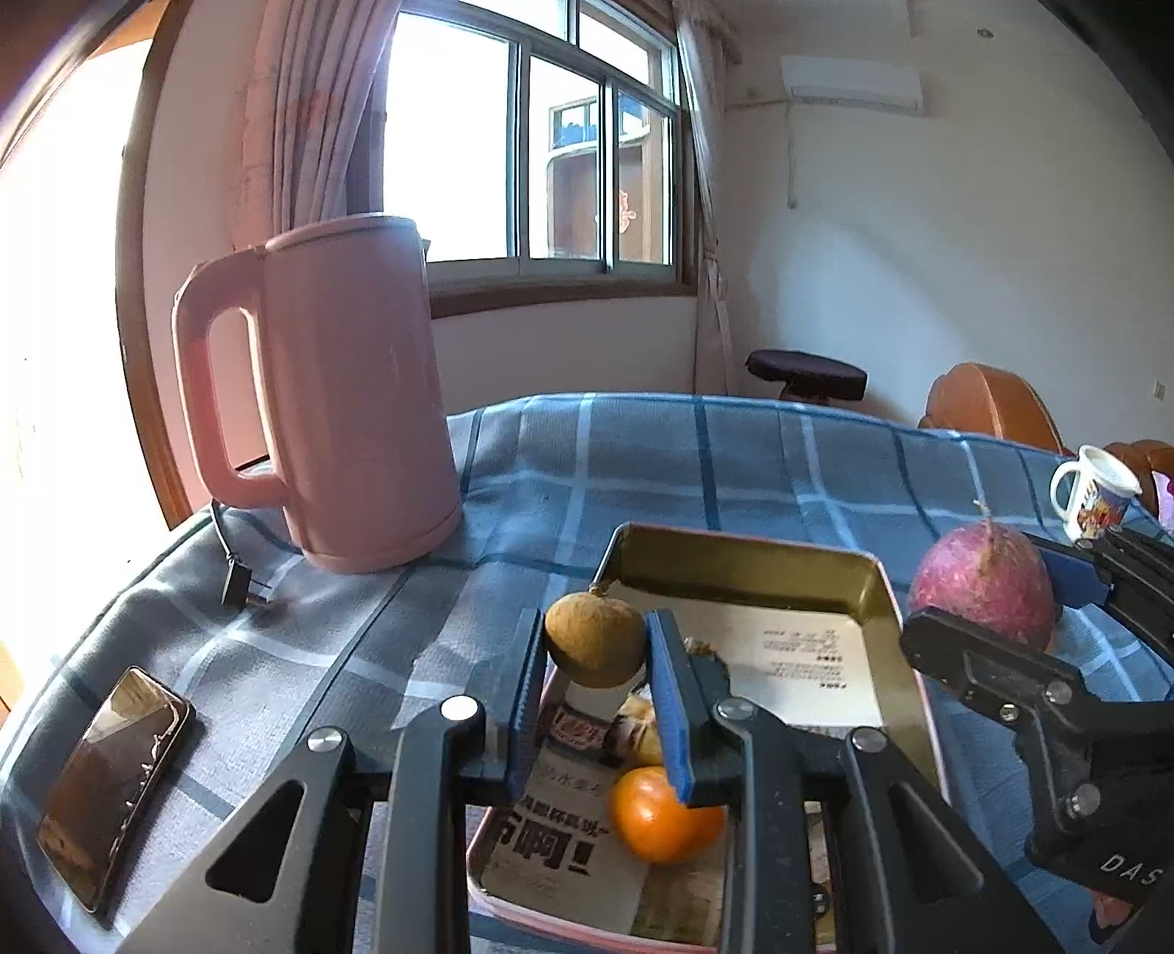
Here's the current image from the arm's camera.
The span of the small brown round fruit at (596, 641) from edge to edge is 2.5 cm.
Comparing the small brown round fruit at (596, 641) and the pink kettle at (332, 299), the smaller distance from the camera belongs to the small brown round fruit.
